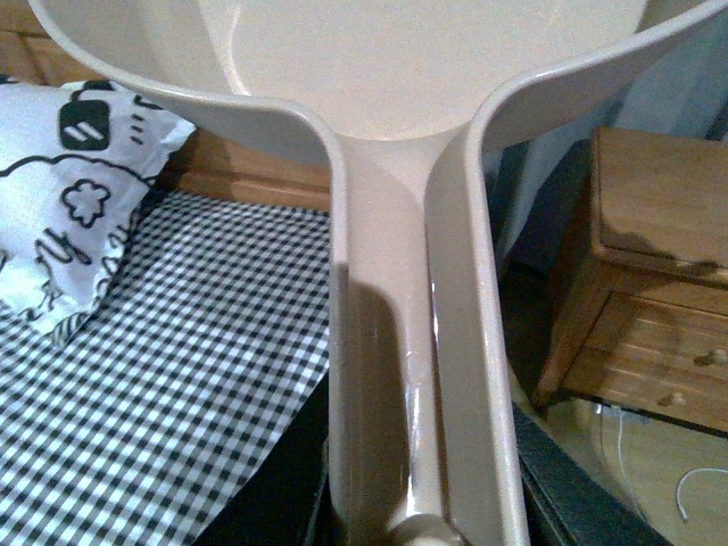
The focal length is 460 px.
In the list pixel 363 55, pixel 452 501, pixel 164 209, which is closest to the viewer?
pixel 452 501

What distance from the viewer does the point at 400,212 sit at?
10.7cm

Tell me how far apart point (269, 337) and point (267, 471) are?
51.1 cm

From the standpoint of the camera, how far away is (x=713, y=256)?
603mm

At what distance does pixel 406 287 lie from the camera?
9.9 cm

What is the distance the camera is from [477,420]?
0.072 m

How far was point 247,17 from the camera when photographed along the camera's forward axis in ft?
0.613

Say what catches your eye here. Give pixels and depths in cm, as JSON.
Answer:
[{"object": "beige dustpan", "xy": [432, 68], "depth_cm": 16.8}, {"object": "wooden nightstand", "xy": [660, 274], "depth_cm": 62.7}]

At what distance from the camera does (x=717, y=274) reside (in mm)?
592

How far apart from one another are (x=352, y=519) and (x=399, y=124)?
13.6 cm

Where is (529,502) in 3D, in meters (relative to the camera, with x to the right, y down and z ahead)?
(0.029, 0.039, 0.078)

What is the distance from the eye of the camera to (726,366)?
0.691 m

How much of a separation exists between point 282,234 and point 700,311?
0.624 m

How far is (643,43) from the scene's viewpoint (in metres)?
0.084

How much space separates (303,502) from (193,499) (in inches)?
17.42

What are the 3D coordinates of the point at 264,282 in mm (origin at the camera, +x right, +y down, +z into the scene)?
(-140, 5, 641)

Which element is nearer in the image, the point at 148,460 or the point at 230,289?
the point at 148,460

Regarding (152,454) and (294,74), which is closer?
(294,74)
